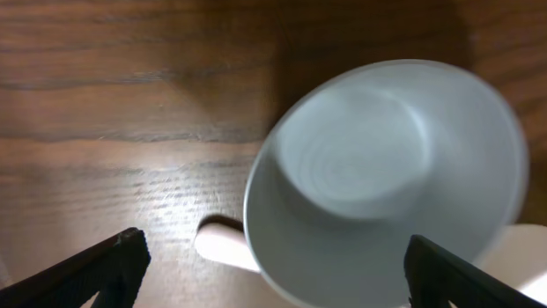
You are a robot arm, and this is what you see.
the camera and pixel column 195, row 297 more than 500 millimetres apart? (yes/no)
No
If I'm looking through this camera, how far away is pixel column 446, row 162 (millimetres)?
Relative to the camera, pixel column 446, row 162 sits at a depth of 150 millimetres.
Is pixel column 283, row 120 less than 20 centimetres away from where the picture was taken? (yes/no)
Yes
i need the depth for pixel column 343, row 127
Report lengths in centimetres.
Pixel column 343, row 127 has a depth from the camera of 15.5 centimetres.
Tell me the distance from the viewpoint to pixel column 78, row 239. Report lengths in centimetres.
Pixel column 78, row 239 lies at roughly 16.4 centimetres from the camera.
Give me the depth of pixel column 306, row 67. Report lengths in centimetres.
From the lens, pixel column 306, row 67 is about 14.4 centimetres away.
